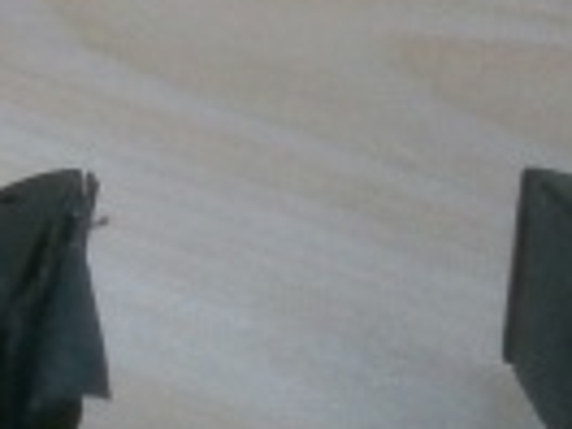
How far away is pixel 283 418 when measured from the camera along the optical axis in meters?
0.133

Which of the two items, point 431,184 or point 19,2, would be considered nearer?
point 431,184

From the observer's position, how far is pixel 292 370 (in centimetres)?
13.6

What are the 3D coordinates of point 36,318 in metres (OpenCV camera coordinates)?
(-0.020, 0.008, 0.076)

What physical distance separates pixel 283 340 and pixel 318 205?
0.022 m

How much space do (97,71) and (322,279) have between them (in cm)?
5.7

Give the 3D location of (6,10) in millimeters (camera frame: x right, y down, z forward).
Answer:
(-53, -38, 173)

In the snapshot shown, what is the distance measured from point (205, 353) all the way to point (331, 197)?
0.031m

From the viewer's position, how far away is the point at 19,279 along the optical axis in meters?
0.076

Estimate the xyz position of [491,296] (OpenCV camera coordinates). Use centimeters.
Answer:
(2.9, 1.2, 13.6)

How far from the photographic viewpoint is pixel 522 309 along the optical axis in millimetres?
106

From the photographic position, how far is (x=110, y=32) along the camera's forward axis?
16.7 cm

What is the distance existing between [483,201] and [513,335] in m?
0.024

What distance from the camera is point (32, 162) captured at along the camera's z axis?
0.516ft

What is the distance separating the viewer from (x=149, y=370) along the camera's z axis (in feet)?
0.455

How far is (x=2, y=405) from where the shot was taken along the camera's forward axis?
0.217 feet

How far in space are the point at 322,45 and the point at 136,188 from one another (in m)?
0.040

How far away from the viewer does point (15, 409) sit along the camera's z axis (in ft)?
0.225

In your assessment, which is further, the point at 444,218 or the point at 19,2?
the point at 19,2
